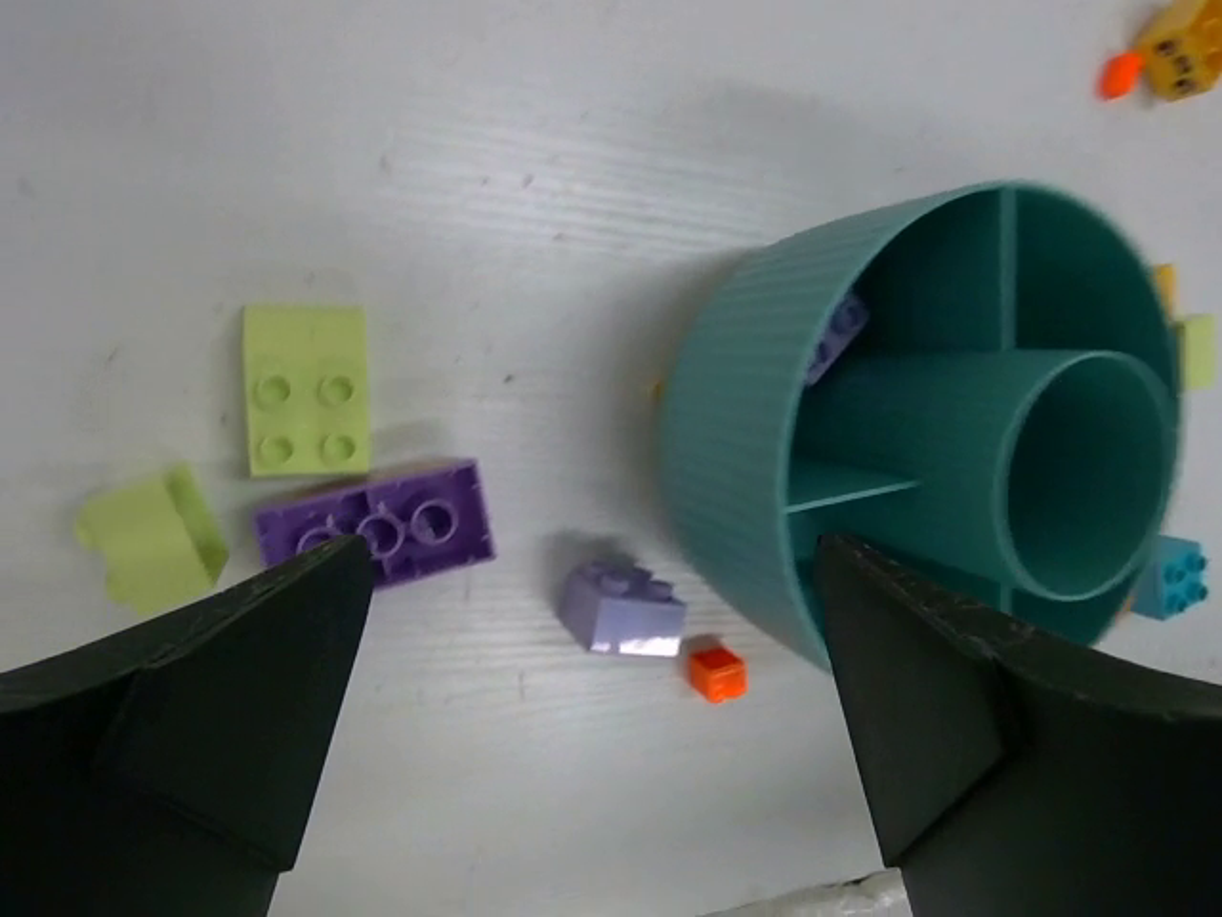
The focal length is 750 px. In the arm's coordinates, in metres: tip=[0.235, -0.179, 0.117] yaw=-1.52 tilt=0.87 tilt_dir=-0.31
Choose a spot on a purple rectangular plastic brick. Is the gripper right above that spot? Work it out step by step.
Purple rectangular plastic brick: at (422, 524)
Spot straight below the gripper: (494, 500)
Error right in the image ≈ -0.020 m
Error up in the image ≈ -0.007 m
Image right, in the arm's axes = (cos(yaw), sin(yaw)) = (cos(-1.52), sin(-1.52)) = (0.051, -0.999)
Image up, in the arm's axes = (-sin(yaw), cos(yaw)) = (0.999, 0.051)
Move = error right × image right + error up × image up = -0.020 × (0.051, -0.999) + (-0.007) × (0.999, 0.051) = (-0.008, 0.020) m
Target = tip + move = (0.235, -0.179) + (-0.008, 0.020) = (0.227, -0.159) m
Length of the move = √((-0.008)² + 0.020²) = 0.022 m
Lined up (within 0.02 m)? 0.022 ≥ 0.02, so no
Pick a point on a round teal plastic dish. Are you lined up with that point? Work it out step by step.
Round teal plastic dish: at (990, 434)
Spot straight below the gripper: (494, 500)
Error right in the image ≈ 0.098 m
Error up in the image ≈ 0.021 m
Image right, in the arm's axes = (cos(yaw), sin(yaw)) = (cos(-1.52), sin(-1.52)) = (0.051, -0.999)
Image up, in the arm's axes = (-sin(yaw), cos(yaw)) = (0.999, 0.051)
Move = error right × image right + error up × image up = 0.098 × (0.051, -0.999) + 0.021 × (0.999, 0.051) = (0.026, -0.097) m
Target = tip + move = (0.235, -0.179) + (0.026, -0.097) = (0.261, -0.276) m
Length of the move = √(0.026² + (-0.097)²) = 0.100 m
Lined up (within 0.02 m)? 0.100 ≥ 0.02, so no
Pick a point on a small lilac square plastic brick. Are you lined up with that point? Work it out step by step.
Small lilac square plastic brick: at (617, 610)
Spot straight below the gripper: (494, 500)
Error right in the image ≈ 0.037 m
Error up in the image ≈ -0.036 m
Image right, in the arm's axes = (cos(yaw), sin(yaw)) = (cos(-1.52), sin(-1.52)) = (0.051, -0.999)
Image up, in the arm's axes = (-sin(yaw), cos(yaw)) = (0.999, 0.051)
Move = error right × image right + error up × image up = 0.037 × (0.051, -0.999) + (-0.036) × (0.999, 0.051) = (-0.034, -0.039) m
Target = tip + move = (0.235, -0.179) + (-0.034, -0.039) = (0.201, -0.218) m
Length of the move = √((-0.034)² + (-0.039)²) = 0.052 m
Lined up (within 0.02 m)? 0.052 ≥ 0.02, so no
